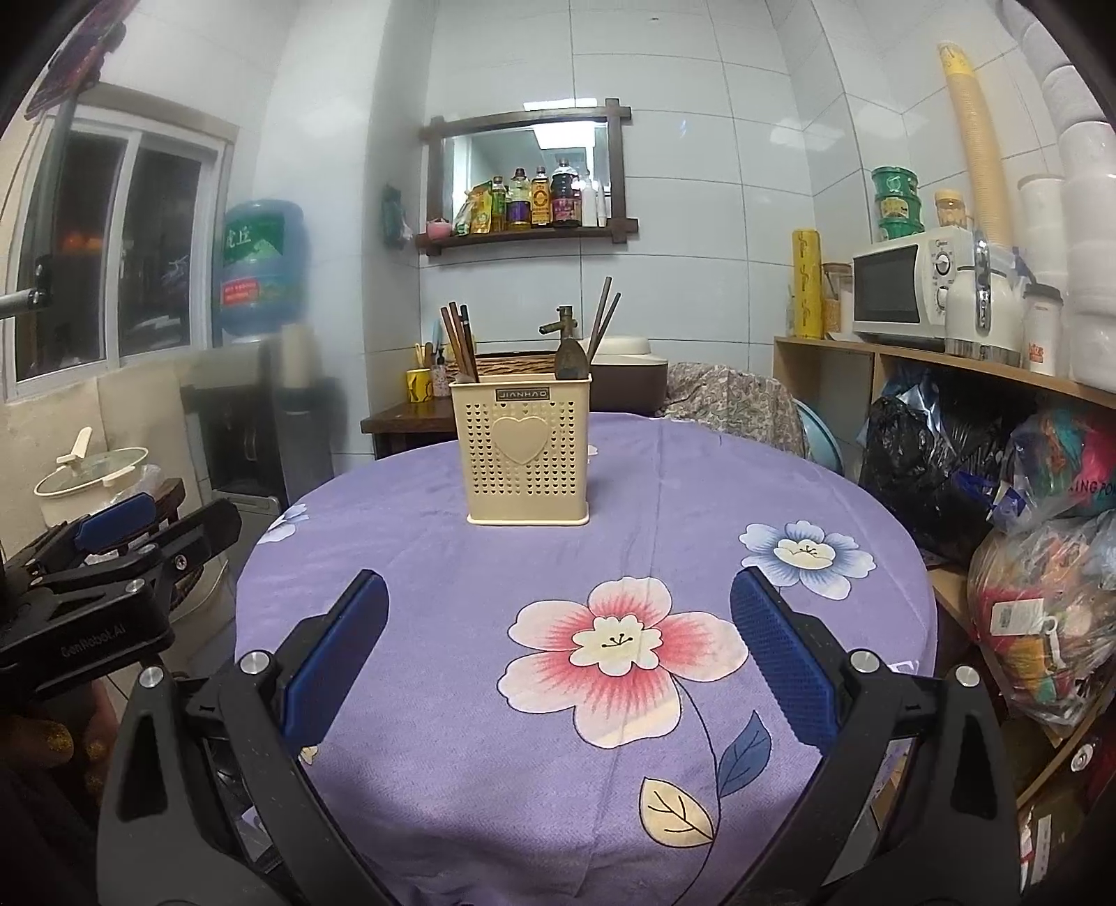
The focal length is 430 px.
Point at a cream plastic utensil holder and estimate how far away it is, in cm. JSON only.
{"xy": [521, 426], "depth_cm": 42.0}
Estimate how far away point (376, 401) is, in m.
1.194
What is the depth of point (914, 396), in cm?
63.4
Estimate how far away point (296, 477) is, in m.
1.022
